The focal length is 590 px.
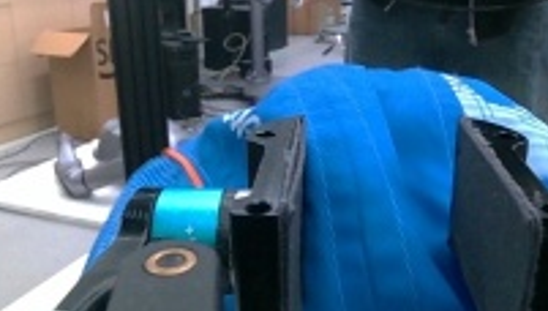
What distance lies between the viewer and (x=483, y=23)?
1041mm

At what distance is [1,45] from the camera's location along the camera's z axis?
9.349 feet

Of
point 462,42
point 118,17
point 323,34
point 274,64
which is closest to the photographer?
point 462,42

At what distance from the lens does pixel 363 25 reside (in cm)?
116.2

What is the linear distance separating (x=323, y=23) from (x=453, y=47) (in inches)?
169.58

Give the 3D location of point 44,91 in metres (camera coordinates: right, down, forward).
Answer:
(-1.150, -0.326, 3.091)

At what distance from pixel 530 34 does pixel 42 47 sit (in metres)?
2.38

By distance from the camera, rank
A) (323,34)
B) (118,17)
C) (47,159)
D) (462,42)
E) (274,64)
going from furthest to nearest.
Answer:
1. (323,34)
2. (274,64)
3. (47,159)
4. (118,17)
5. (462,42)

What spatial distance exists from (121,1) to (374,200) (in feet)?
3.99

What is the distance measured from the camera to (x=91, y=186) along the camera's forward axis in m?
2.25

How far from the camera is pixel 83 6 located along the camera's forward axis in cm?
322.6

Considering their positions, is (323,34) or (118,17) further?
(323,34)

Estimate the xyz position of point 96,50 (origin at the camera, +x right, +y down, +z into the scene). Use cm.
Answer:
(-80.8, -48.5, 278.9)

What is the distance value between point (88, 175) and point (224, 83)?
5.375 ft

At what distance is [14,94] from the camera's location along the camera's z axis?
2953mm

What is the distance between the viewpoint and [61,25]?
10.226 ft

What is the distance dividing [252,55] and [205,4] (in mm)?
606

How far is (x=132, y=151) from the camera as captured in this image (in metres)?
1.35

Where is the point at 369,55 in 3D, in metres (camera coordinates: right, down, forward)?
(0.193, -0.200, 1.174)

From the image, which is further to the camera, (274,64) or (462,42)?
(274,64)

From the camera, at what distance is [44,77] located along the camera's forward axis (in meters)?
3.08

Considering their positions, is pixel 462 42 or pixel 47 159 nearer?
pixel 462 42

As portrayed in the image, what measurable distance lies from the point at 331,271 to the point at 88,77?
2837mm
